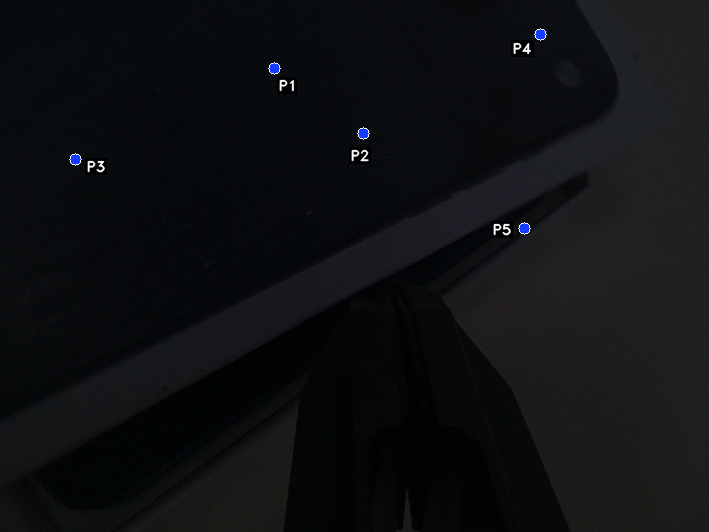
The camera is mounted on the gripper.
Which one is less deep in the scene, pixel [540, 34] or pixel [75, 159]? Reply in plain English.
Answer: Of pixel [540, 34] and pixel [75, 159], the one in front from the camera's view is pixel [75, 159].
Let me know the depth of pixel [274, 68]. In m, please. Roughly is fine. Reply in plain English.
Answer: Relative to the camera, pixel [274, 68] sits at a depth of 0.10 meters.
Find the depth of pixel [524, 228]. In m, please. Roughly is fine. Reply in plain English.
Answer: Pixel [524, 228] has a depth from the camera of 0.12 meters.
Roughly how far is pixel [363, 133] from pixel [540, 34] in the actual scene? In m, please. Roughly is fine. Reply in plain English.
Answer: Straight-line distance, pixel [363, 133] to pixel [540, 34]: 0.06 meters.
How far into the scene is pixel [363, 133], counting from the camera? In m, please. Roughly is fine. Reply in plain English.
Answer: In camera coordinates, pixel [363, 133] has a depth of 0.10 meters.
